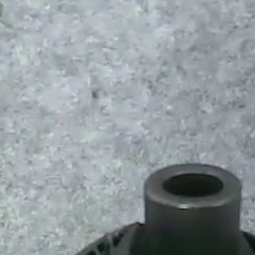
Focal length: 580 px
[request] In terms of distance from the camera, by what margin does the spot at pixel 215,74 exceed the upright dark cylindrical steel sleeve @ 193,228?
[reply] Roughly 0.177 metres
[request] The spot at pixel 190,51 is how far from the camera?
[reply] Roughly 0.293 metres
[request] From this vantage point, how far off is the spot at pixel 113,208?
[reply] Roughly 0.283 metres
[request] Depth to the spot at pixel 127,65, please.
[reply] Roughly 0.300 metres
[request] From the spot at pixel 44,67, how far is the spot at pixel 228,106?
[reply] Roughly 0.097 metres
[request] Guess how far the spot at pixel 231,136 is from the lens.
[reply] Roughly 0.277 metres
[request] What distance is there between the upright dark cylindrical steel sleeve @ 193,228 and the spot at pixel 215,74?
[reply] Roughly 0.186 metres
